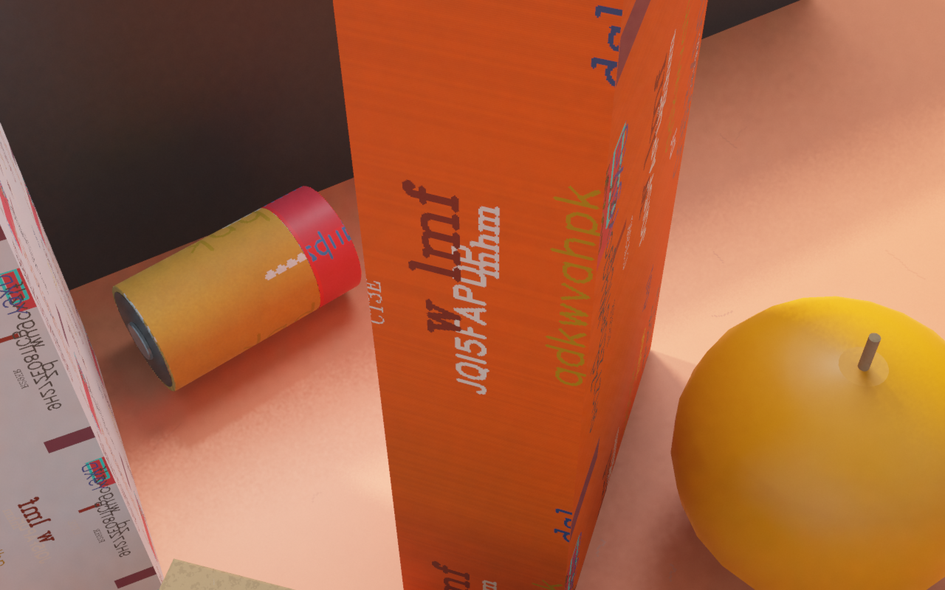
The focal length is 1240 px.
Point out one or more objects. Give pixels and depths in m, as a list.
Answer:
- battery [238, 286]: 0.333 m

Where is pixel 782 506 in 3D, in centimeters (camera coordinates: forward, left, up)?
(26.2, -6.5, -4.5)

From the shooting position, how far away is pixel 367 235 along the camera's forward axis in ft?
0.675

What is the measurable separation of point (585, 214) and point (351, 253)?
0.171 meters

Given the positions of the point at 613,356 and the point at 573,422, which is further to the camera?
the point at 613,356

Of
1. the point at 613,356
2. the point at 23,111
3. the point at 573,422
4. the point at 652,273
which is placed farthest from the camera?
the point at 23,111

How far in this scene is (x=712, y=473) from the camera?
0.273 m

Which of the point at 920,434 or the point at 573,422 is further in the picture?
the point at 920,434

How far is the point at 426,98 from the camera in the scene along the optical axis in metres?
0.178

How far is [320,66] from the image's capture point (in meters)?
0.361

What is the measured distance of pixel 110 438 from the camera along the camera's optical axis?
288 millimetres

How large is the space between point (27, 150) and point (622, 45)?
0.216m

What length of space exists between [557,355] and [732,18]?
10.47 inches

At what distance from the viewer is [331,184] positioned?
397 mm

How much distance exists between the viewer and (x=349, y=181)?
399mm

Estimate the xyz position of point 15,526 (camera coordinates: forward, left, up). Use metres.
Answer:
(0.252, 0.092, -0.047)

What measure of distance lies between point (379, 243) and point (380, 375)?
3.8 cm

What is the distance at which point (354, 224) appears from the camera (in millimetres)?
387
